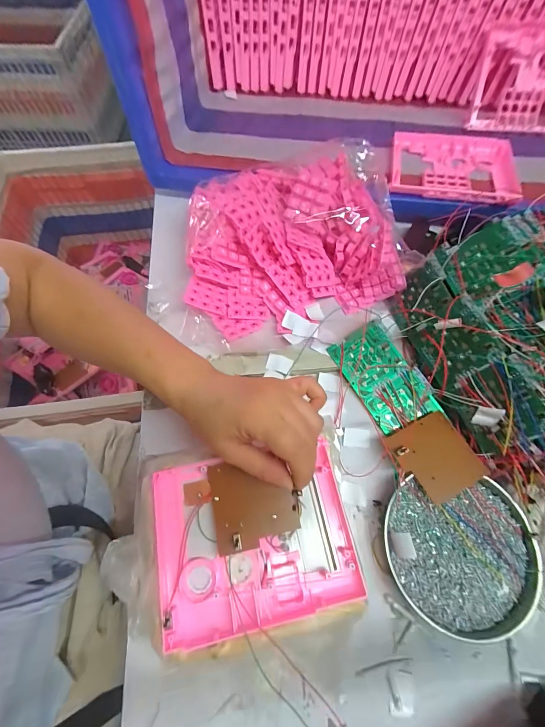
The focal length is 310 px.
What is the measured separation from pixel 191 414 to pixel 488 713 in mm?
348

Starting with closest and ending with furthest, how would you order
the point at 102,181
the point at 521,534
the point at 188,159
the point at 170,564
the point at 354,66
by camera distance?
the point at 170,564
the point at 521,534
the point at 188,159
the point at 354,66
the point at 102,181

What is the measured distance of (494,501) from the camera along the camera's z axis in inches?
11.83

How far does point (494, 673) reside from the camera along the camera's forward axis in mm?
262

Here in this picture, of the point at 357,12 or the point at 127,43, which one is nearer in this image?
the point at 127,43

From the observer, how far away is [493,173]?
1.449ft

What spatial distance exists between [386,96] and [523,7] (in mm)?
194

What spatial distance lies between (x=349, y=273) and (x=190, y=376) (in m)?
0.247

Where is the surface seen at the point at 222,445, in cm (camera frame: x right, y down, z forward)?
(-3.9, 6.4, 24.2)

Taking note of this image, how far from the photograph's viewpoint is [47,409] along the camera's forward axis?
0.602 meters

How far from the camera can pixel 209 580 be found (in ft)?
0.860

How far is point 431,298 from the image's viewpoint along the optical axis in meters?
0.347

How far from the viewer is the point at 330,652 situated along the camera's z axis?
261 millimetres

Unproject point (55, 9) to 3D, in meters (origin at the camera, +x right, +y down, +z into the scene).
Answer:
(-0.981, -1.599, 1.388)

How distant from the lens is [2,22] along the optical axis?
4.900 feet

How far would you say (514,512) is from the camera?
11.64 inches

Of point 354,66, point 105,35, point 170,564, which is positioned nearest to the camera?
point 170,564

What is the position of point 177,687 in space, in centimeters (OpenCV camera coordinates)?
(-7.8, 26.5, 25.2)

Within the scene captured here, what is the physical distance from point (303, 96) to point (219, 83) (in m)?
0.180

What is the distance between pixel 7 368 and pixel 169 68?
2.726 feet

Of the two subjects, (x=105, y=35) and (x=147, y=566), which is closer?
(x=147, y=566)

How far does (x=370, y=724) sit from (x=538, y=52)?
2.829ft

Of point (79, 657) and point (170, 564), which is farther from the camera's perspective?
point (79, 657)
